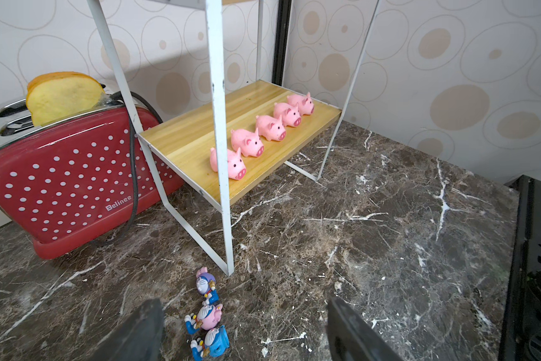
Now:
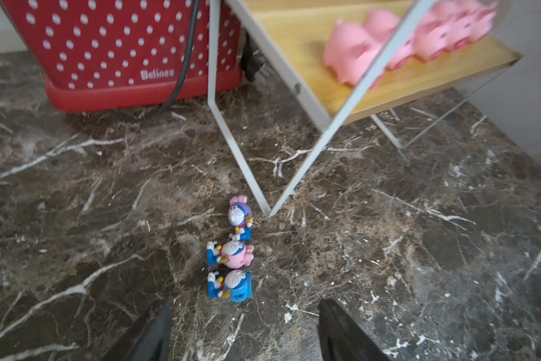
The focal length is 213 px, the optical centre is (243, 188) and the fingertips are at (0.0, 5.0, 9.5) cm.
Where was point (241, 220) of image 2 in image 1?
[207, 287]
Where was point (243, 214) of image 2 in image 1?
[206, 282]
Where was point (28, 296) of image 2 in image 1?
out of view
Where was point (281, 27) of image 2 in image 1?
[186, 157]
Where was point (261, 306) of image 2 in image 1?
[241, 351]
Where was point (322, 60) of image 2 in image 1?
[212, 169]
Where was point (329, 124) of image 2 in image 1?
[221, 209]
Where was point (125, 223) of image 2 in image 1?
[116, 329]
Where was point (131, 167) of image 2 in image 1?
[113, 281]
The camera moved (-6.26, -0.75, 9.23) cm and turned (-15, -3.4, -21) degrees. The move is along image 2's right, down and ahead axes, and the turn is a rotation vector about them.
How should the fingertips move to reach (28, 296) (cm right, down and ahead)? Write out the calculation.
In image 1: out of view, so can't triangulate
Estimated depth ≈ 20.4 cm
Right of the camera ≈ -20.7 cm
Down from the camera ≈ 9.7 cm
From the fingertips = (right, down, depth) − fingertips = (-20.7, 9.7, 20.4) − (0.0, 5.0, 9.5) = (-20.7, 4.7, 10.9) cm
Would closing now pinch that exact spot? no
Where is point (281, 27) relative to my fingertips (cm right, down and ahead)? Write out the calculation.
In image 1: (186, 157)
Lens distortion: small
With the camera's turn undone = (186, 157) rotated by (15, 3.4, 21) degrees = (221, 80)
Disparity in x = 221 − 281 = -60 px
Pixels from centre = 221 − 243 = -22 px
Depth = (focal length × move right − pixels from centre × move ahead) / disparity = (213 × (-6.26) − (-22) × 9.23) / (-60) = (-1333.38 − (-203.06)) / (-60) = -1130.32 / (-60) = 18.8 cm
Right of the camera ≈ 3.4 cm
Down from the camera ≈ -13.3 cm
From the fingertips = (right, down, depth) − fingertips = (3.4, -13.3, 18.8) − (0.0, 5.0, 9.5) = (3.4, -18.3, 9.3) cm
Would closing now pinch that exact spot? no
